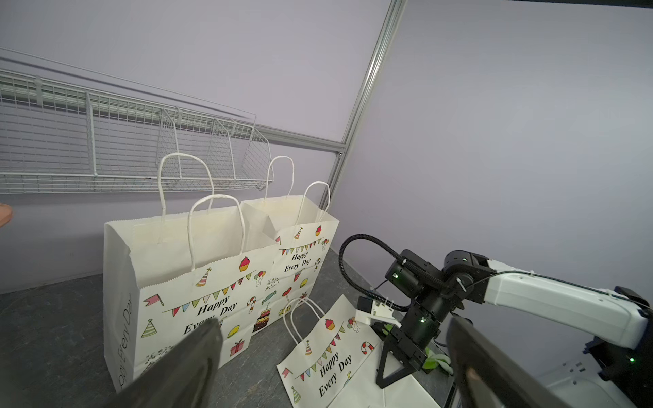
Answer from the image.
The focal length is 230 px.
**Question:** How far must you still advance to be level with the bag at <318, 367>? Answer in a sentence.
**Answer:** The bag at <318, 367> lies ahead of the gripper tips, along the gripper axis, by 204 millimetres.

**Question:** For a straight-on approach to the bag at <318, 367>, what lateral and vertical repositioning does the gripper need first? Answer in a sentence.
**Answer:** The horizontal and vertical correction to target the bag at <318, 367> is 22 millimetres to the left and 395 millimetres down.

